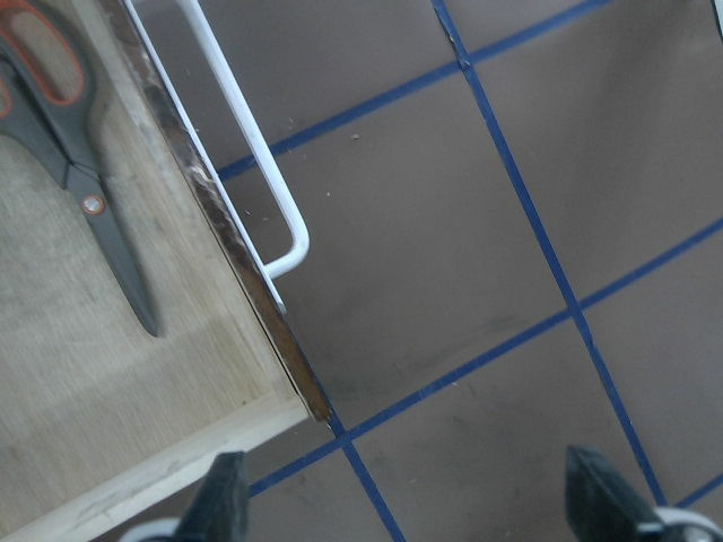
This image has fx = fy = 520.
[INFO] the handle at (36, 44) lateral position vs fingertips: 21 cm left
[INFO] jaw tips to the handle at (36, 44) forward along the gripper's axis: 17 cm
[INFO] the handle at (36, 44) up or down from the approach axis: up
